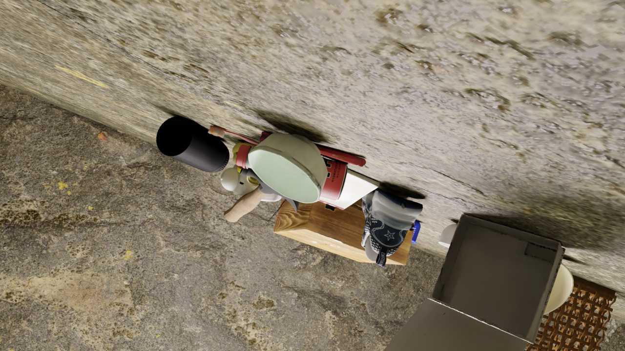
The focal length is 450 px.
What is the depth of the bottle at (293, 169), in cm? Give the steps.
Edges: (243, 145), (332, 201)
Real size parallel to the image plane ≈ 16.9 cm
Size in pixels = √((332 - 243)² + (201 - 145)²) = 105 px
Distance from the camera = focal length × real size / size in pixels = 450 × 16.9 / 105 = 72.4 cm
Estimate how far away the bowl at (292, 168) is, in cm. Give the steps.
Edges: (249, 167), (327, 167)
Real size parallel to the image plane ≈ 11.0 cm
Size in pixels = 327 - 249 = 78 px
Distance from the camera = focal length × real size / size in pixels = 450 × 11.0 / 78 = 63.5 cm
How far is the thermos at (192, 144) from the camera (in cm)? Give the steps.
Edges: (158, 130), (228, 160)
Real size parallel to the image plane ≈ 17.4 cm
Size in pixels = √((228 - 158)² + (160 - 130)²) = 76 px
Distance from the camera = focal length × real size / size in pixels = 450 × 17.4 / 76 = 103.0 cm
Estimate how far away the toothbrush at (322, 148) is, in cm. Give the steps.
Edges: (261, 135), (366, 162)
Real size parallel to the image plane ≈ 16.2 cm
Size in pixels = √((366 - 261)² + (162 - 135)²) = 108 px
Distance from the camera = focal length × real size / size in pixels = 450 × 16.2 / 108 = 67.5 cm
